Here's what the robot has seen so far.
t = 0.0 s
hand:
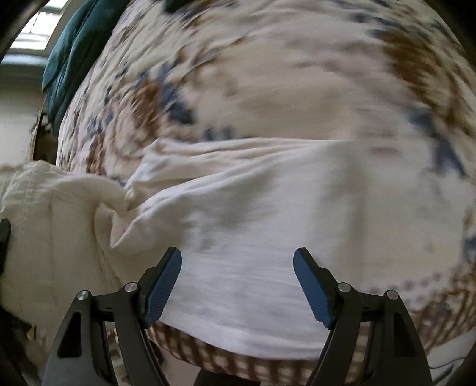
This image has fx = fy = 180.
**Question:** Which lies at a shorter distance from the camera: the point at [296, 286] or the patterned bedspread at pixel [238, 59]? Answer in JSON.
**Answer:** {"estimate": "point at [296, 286]"}

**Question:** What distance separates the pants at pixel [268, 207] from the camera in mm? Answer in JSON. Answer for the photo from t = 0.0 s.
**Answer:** {"estimate_mm": 171}

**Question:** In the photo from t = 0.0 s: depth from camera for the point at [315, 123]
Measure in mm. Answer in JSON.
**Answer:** {"estimate_mm": 159}

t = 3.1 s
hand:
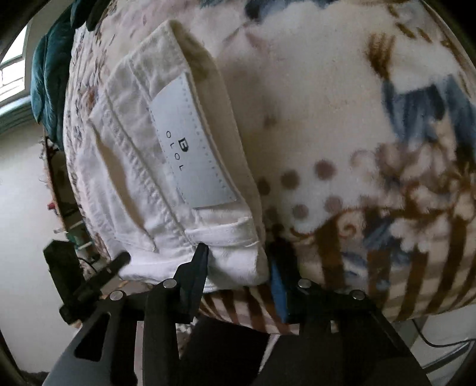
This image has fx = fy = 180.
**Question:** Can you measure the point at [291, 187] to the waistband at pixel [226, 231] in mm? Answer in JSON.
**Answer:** {"estimate_mm": 44}

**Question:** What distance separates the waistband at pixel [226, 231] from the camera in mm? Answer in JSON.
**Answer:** {"estimate_mm": 100}

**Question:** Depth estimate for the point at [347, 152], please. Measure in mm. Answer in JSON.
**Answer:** {"estimate_mm": 74}

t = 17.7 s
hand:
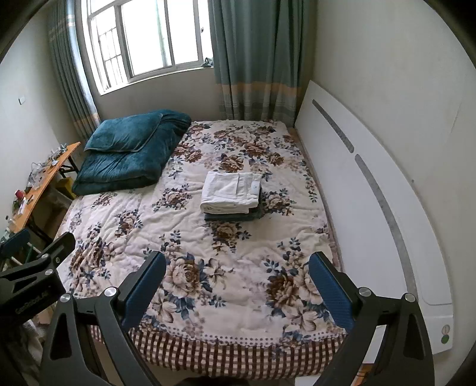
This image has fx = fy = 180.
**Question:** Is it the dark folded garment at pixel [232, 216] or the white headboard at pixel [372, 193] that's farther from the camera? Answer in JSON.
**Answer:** {"estimate": "dark folded garment"}

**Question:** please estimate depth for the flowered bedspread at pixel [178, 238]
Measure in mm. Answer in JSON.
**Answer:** {"estimate_mm": 602}

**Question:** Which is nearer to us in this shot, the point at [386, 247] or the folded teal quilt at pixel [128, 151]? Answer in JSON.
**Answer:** {"estimate": "point at [386, 247]"}

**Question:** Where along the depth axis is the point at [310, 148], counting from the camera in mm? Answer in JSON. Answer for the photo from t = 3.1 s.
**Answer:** {"estimate_mm": 84}

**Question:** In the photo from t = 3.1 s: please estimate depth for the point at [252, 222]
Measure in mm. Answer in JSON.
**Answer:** {"estimate_mm": 95}

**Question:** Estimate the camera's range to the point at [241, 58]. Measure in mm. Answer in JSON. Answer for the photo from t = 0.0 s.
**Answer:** {"estimate_mm": 189}

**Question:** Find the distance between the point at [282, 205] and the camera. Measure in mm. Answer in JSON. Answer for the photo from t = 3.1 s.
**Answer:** {"estimate_mm": 104}

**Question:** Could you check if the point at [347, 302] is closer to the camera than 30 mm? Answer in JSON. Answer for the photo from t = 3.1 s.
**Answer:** {"estimate": false}

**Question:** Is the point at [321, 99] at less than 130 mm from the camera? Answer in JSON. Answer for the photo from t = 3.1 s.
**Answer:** {"estimate": true}

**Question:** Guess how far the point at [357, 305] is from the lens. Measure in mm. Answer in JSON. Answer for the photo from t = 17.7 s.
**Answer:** {"estimate_mm": 67}

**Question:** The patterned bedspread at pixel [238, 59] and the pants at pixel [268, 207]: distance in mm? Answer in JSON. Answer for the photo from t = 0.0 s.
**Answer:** {"estimate_mm": 201}

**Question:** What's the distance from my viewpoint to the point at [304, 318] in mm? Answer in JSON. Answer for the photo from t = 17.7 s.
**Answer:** {"estimate_mm": 418}

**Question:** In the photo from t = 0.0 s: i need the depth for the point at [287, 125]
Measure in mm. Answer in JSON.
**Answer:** {"estimate_mm": 171}

